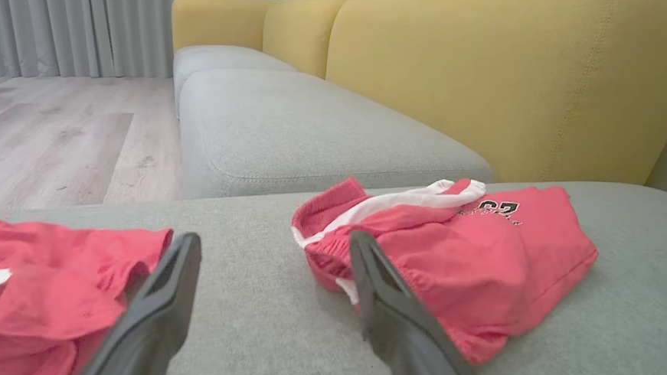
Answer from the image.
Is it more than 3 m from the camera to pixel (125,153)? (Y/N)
N
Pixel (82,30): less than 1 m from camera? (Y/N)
N
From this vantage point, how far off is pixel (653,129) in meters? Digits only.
0.780
